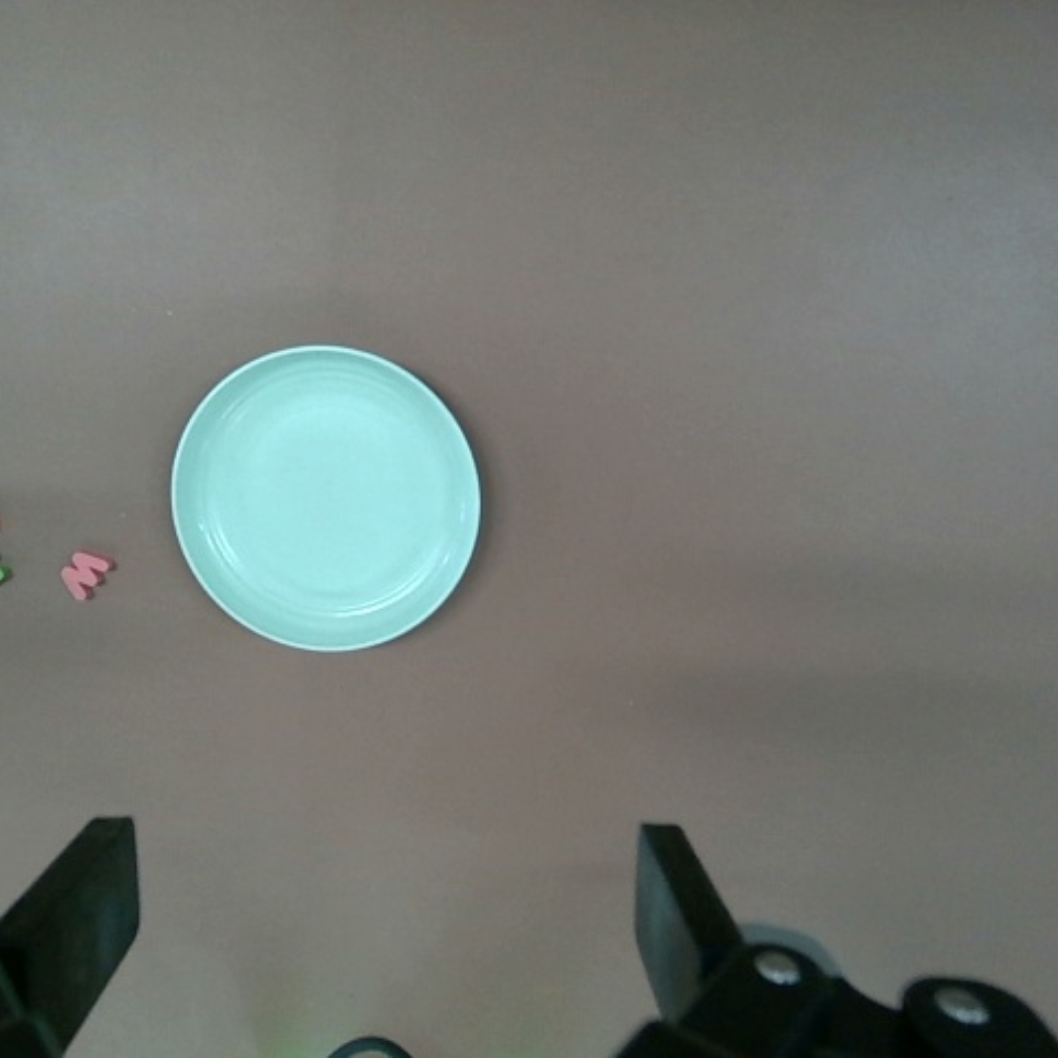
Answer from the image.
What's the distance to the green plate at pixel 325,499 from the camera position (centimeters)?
56.5 centimeters
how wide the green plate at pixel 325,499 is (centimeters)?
20.1 centimeters
